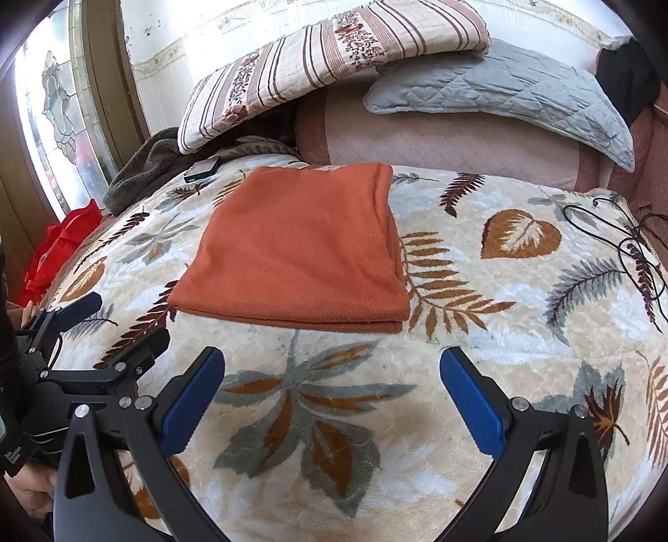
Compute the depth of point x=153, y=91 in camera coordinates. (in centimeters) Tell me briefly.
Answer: The estimated depth of point x=153, y=91 from the camera is 74.0 cm.
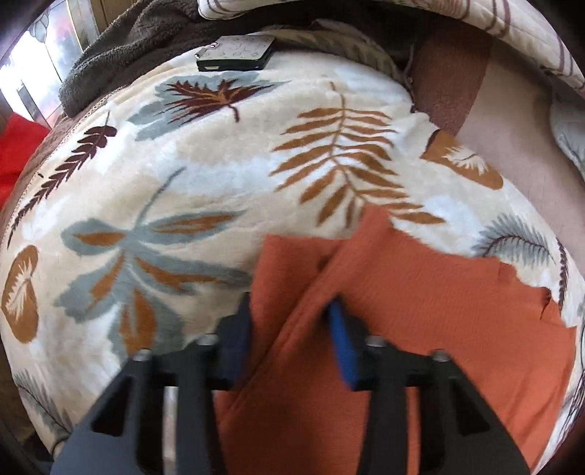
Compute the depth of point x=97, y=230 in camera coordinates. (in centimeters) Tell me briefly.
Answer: The estimated depth of point x=97, y=230 from the camera is 12.9 cm.
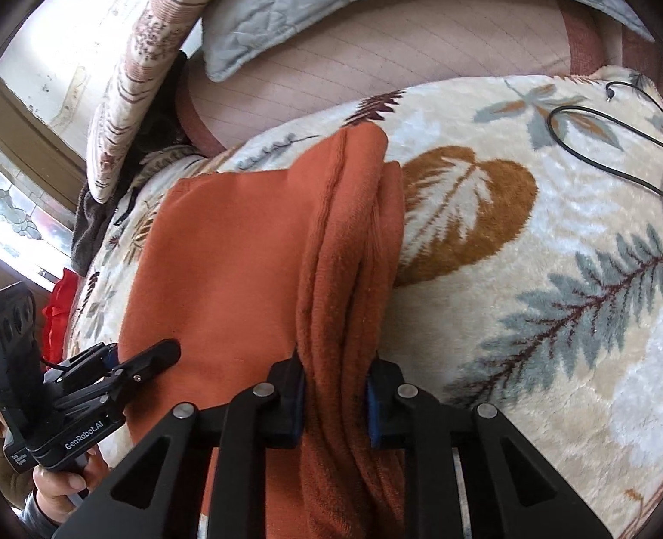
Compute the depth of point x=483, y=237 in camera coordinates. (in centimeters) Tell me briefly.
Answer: The estimated depth of point x=483, y=237 from the camera is 15.0 cm.
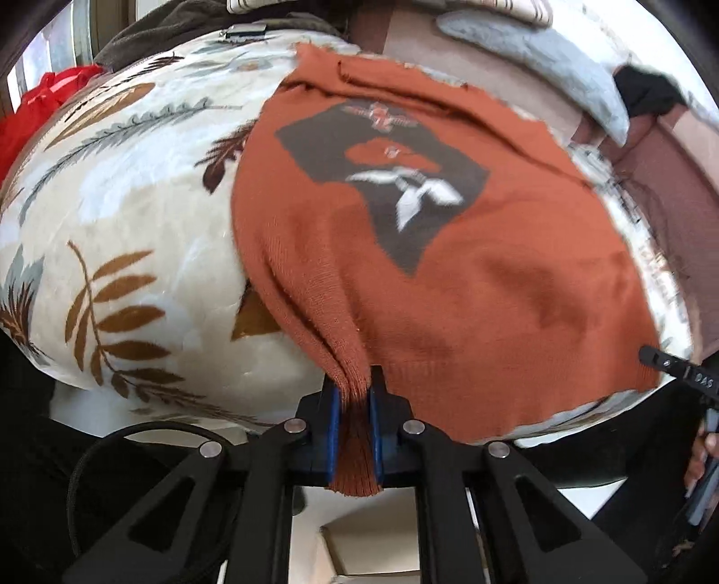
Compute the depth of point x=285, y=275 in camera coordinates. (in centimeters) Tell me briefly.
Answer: The estimated depth of point x=285, y=275 from the camera is 11.8 cm.
